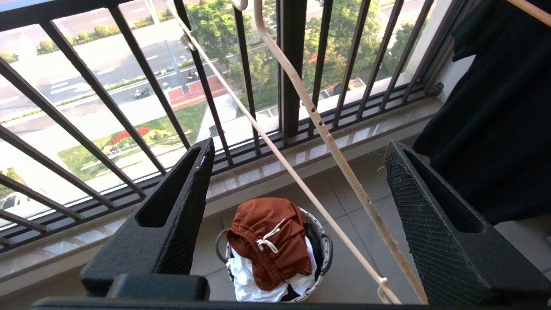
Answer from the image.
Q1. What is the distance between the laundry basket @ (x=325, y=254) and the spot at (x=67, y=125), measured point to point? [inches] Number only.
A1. 35

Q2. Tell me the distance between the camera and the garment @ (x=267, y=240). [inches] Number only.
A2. 36

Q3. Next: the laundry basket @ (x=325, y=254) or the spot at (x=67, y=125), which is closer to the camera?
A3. spot at (x=67, y=125)

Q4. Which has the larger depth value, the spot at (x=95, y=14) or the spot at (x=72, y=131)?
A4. spot at (x=72, y=131)

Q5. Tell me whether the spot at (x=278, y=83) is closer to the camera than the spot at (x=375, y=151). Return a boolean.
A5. True

